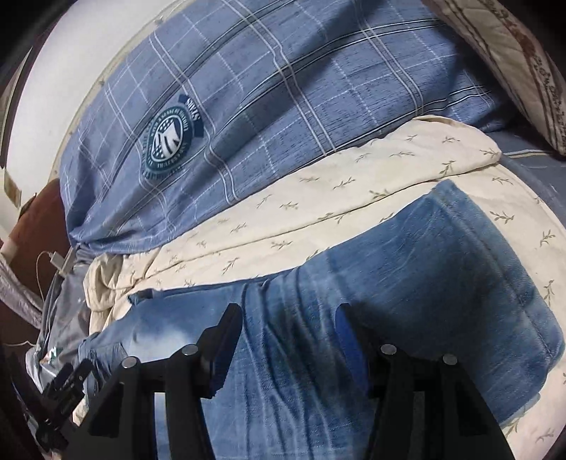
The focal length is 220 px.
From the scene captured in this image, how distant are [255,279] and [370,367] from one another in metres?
0.151

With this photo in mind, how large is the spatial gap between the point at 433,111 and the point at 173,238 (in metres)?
0.498

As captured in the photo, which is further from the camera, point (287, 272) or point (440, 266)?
point (287, 272)

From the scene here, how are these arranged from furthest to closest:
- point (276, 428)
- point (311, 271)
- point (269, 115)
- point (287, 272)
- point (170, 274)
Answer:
1. point (170, 274)
2. point (269, 115)
3. point (287, 272)
4. point (311, 271)
5. point (276, 428)

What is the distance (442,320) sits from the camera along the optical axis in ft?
0.326

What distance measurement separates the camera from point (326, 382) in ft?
0.375

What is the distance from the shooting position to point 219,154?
300 mm

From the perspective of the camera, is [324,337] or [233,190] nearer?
[324,337]

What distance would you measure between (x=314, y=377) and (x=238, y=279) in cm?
14.0

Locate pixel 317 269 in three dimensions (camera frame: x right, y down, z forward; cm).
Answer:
(2.3, 1.5, 16.1)

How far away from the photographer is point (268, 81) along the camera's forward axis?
228 mm

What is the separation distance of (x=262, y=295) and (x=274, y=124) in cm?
24.8

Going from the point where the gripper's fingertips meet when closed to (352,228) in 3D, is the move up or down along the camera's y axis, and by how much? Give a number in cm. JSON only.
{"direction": "up", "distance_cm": 5.6}

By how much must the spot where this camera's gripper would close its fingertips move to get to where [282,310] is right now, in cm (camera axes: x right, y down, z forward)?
(-0.5, 0.7, 2.2)

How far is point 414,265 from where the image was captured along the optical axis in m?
0.121

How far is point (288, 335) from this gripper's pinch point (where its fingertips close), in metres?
0.023

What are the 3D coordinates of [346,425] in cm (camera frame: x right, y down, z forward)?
(3.6, 10.5, 9.5)

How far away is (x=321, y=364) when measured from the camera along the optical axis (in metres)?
0.121

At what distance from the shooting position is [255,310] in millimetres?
160

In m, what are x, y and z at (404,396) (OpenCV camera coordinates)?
(0.037, 0.047, 0.049)

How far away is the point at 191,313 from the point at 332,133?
27.6 centimetres

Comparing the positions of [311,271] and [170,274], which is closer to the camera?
[311,271]

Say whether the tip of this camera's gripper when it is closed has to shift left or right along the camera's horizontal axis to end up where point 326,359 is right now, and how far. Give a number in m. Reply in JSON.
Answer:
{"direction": "right", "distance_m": 0.024}

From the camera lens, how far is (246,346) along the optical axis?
0.146 m

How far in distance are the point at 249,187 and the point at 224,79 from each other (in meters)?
0.191

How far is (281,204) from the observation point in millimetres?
263

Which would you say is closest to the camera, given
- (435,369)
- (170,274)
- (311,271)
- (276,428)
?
(435,369)
